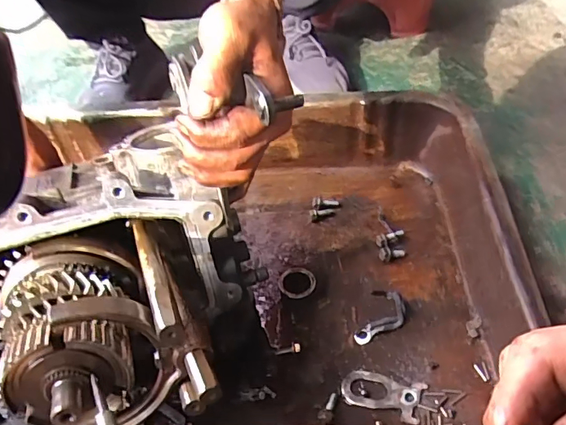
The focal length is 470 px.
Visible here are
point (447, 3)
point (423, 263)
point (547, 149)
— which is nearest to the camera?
point (423, 263)

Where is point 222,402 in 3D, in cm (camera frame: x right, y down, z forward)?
(-5.7, 17.9, 42.1)

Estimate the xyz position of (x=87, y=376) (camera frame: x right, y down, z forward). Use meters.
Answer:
(-0.123, 0.104, 0.288)

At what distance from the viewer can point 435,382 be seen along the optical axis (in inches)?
16.09

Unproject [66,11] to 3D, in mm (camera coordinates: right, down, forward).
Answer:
(-281, -255, 668)

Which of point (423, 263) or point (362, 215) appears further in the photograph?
point (362, 215)

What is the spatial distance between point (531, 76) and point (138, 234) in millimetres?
780

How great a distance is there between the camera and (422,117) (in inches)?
23.47

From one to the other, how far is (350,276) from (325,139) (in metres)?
0.189

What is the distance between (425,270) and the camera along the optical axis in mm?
515

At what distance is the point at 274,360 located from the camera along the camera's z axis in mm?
451

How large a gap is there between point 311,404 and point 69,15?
59.1 cm

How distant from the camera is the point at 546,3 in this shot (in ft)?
3.530

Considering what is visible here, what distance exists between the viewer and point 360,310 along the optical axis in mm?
483

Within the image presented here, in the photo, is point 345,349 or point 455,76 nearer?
point 345,349

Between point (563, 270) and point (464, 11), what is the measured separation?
72.5 cm

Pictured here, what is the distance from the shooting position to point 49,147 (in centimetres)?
52.0

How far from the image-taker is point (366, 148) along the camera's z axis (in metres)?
0.627

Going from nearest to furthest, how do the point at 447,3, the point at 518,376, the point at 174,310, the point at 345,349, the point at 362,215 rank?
the point at 518,376, the point at 174,310, the point at 345,349, the point at 362,215, the point at 447,3

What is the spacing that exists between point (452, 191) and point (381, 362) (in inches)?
8.66

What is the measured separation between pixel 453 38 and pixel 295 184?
53.9cm

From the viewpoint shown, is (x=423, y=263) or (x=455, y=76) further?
(x=455, y=76)

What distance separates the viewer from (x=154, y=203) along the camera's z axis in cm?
36.0
